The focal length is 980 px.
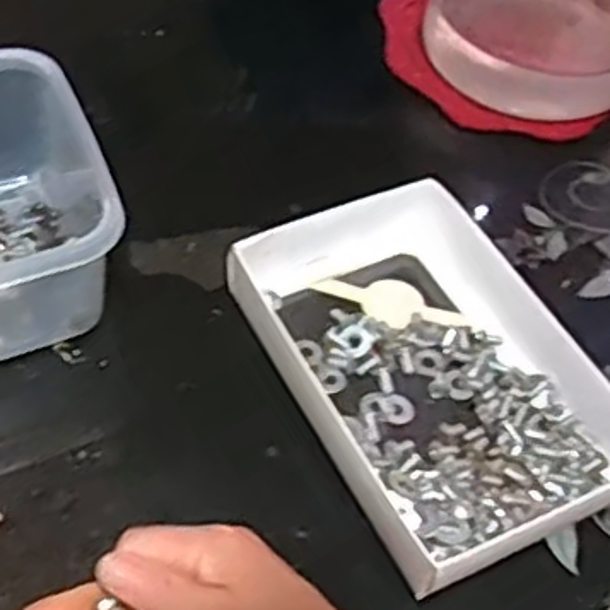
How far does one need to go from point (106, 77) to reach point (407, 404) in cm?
46.1

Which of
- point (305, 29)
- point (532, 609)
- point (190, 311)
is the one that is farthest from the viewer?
point (305, 29)

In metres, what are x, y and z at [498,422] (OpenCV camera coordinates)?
(0.101, 0.062, 0.528)

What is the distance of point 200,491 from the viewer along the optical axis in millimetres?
488

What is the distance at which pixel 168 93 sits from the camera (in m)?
0.851

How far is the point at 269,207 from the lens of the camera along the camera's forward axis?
33.71 inches

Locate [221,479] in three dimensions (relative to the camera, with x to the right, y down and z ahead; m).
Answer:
(-0.043, 0.088, 0.495)

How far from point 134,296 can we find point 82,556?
0.524ft

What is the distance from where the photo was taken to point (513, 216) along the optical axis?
633mm

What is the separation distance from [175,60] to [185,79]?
19 millimetres

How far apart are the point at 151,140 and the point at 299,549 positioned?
0.477 metres

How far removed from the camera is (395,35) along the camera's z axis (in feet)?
2.307

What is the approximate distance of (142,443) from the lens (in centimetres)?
50.4

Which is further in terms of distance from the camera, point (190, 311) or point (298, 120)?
point (298, 120)

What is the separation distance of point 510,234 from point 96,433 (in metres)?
0.285

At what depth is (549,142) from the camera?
66.4 cm

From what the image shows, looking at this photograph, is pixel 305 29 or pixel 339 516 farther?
pixel 305 29

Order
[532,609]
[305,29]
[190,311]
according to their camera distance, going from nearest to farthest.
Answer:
[532,609], [190,311], [305,29]

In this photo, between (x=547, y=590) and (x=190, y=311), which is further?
(x=190, y=311)

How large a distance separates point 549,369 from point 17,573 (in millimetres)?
295

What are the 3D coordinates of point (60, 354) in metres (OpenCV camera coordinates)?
(-0.135, 0.027, 0.530)

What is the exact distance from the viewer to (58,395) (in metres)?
0.519

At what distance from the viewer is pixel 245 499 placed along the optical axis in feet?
1.606
